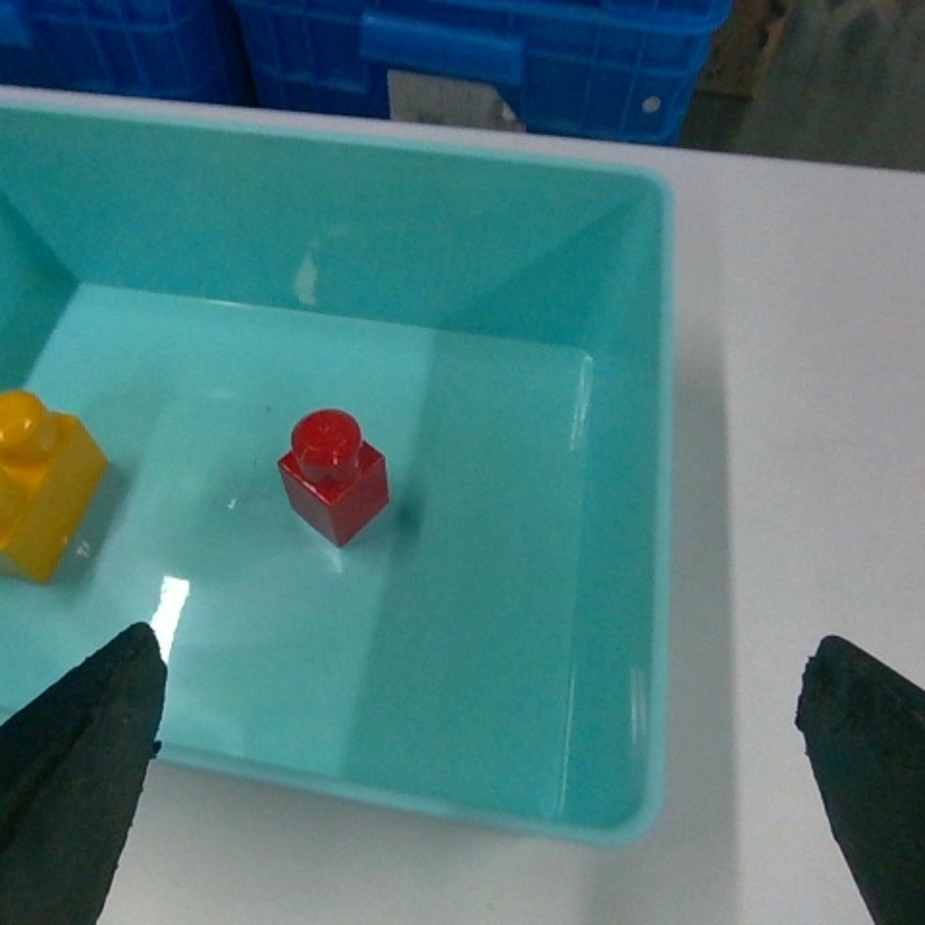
The small glossy red block lies roughly 19 cm from the fingertips.
